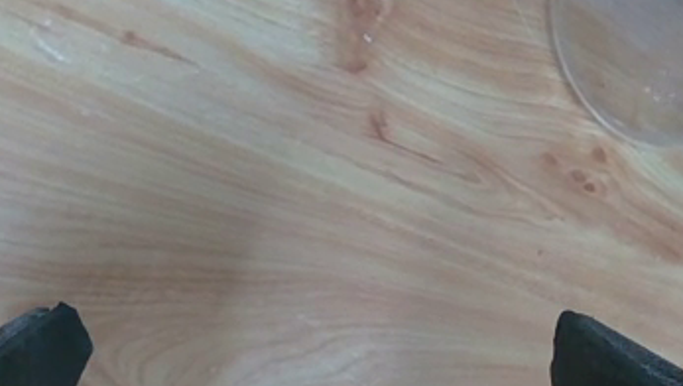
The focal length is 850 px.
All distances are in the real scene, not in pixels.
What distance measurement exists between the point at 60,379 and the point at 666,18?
19.7cm

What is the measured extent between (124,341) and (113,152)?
5.1cm

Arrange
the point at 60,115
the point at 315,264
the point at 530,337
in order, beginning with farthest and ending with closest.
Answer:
1. the point at 530,337
2. the point at 315,264
3. the point at 60,115

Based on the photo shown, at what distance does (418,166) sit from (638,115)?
75 millimetres

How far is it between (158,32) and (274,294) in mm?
80

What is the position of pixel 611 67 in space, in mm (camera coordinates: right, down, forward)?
(84, -39, 271)

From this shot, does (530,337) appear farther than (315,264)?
Yes

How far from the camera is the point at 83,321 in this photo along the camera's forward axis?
0.22 m

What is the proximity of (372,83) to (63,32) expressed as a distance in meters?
0.09

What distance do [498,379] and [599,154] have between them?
0.08m

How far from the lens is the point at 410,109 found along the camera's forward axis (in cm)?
26.1

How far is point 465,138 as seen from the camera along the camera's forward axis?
0.27 metres

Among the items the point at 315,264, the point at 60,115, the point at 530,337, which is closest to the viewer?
the point at 60,115

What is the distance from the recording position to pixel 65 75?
22.8cm

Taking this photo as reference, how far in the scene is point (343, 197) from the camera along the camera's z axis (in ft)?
0.83

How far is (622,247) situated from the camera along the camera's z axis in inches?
11.17

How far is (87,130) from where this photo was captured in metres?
0.23

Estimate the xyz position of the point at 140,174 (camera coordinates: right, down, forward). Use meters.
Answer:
(-0.055, -0.005, 0.233)

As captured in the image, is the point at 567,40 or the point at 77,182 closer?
the point at 77,182

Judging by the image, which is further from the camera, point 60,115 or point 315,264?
point 315,264

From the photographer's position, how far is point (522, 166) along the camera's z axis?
0.897ft

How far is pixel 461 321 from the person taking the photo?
0.858 feet

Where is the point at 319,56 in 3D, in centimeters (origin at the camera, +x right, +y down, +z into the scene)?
(-0.7, -4.0, 25.3)
